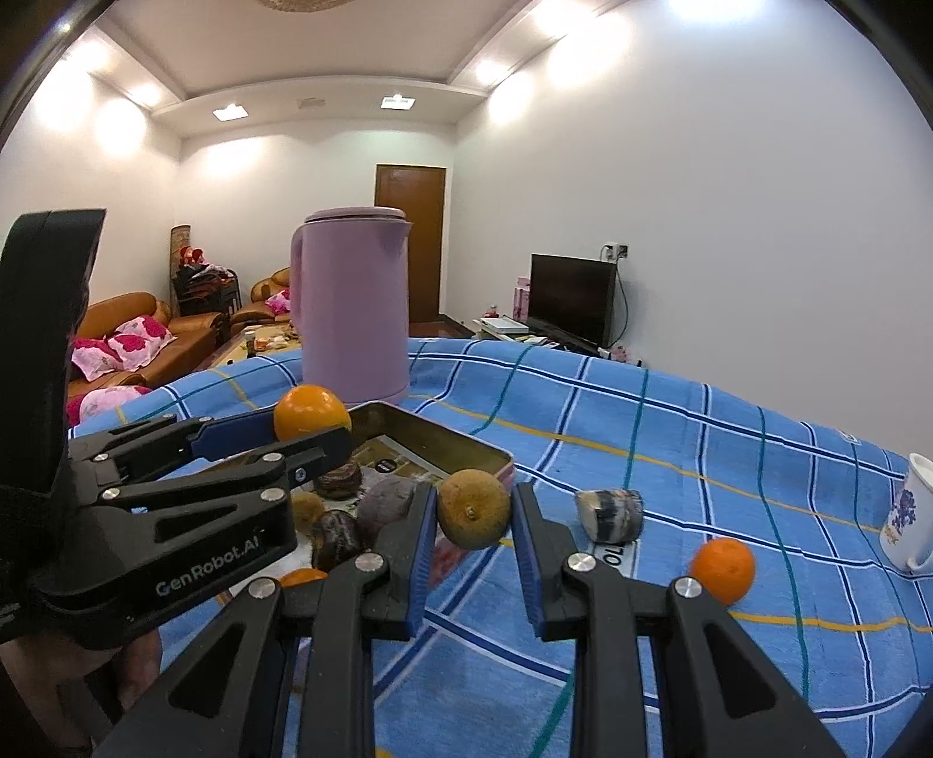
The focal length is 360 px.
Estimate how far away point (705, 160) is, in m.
1.04
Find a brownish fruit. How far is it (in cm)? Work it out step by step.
Location: (474, 509)
Edges: (474, 469), (474, 550)
Size in pixels = 550 - 469 = 81 px
Physical size: about 2.7 cm
Distance = focal length * physical size / size in pixels = 360 * 2.7 / 81 = 12.0 cm
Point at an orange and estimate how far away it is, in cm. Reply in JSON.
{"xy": [309, 409], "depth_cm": 15.5}
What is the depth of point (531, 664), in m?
0.14
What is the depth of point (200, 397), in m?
0.34
